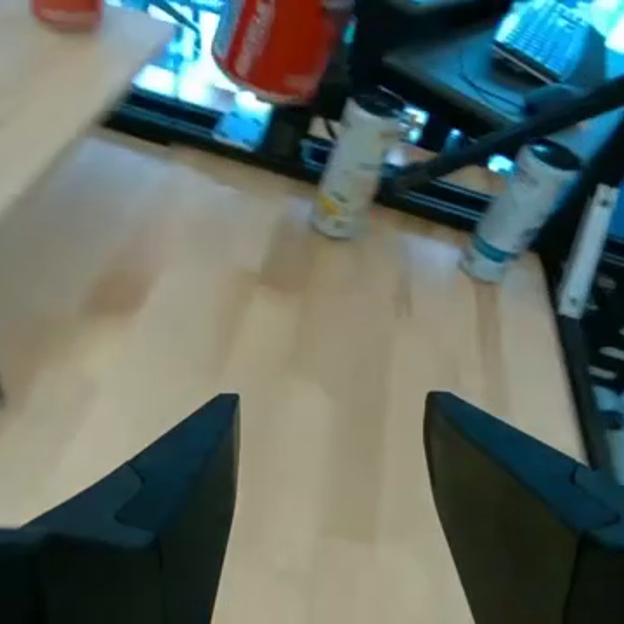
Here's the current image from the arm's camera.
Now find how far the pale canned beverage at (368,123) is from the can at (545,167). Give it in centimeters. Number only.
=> 17.6
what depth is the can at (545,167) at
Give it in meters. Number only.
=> 0.536
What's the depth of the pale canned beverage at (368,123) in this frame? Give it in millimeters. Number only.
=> 530
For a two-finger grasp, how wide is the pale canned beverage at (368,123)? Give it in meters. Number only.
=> 0.051
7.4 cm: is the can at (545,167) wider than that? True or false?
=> False.
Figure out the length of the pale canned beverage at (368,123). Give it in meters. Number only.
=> 0.156
